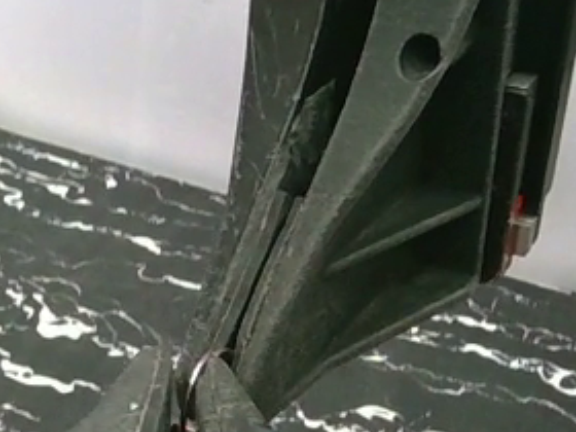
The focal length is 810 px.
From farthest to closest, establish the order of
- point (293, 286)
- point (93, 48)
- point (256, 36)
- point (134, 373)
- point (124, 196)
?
1. point (93, 48)
2. point (124, 196)
3. point (256, 36)
4. point (293, 286)
5. point (134, 373)

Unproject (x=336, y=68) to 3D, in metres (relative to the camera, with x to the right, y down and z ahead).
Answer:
(0.010, -0.031, 0.177)

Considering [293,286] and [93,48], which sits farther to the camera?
[93,48]

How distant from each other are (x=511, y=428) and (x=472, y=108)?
0.401m

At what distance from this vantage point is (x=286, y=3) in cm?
17.4

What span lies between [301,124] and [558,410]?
45.4 cm

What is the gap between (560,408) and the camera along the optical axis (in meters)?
0.559

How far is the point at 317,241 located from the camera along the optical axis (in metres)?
0.157

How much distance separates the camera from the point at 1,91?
0.823 m

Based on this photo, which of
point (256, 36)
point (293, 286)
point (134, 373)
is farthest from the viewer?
point (256, 36)

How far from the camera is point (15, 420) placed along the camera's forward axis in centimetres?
45.8

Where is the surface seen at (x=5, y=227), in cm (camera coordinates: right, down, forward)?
(-22.7, 0.9, 62.8)

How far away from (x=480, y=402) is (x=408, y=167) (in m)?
0.404

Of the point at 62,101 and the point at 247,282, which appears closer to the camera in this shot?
the point at 247,282

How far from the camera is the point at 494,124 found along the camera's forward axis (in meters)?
0.180

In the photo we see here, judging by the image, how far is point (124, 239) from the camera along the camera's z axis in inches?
25.31

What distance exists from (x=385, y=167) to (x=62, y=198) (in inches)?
21.66

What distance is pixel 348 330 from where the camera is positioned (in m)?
0.179

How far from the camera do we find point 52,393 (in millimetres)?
483

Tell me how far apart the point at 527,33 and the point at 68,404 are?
379 mm

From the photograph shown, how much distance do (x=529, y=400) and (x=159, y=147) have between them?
41.8 cm

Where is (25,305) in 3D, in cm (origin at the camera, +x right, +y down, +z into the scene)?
(-18.5, 6.3, 55.0)

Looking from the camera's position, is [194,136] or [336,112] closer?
[336,112]
